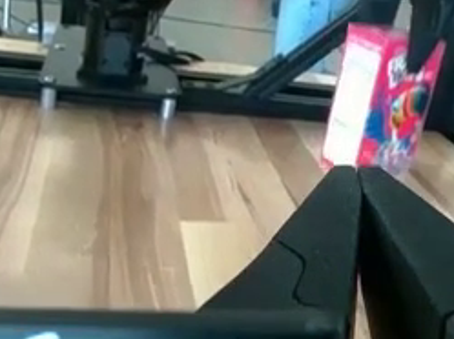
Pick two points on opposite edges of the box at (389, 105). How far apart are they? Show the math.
Actual size ~ 8.1 cm
Endpoints: (334, 93), (425, 113)
Size in pixels = sqrt((425 - 334)**2 + (113 - 93)**2) = 93 px
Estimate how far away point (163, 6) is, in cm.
57.0
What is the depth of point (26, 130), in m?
0.475
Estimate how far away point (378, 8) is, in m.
0.478
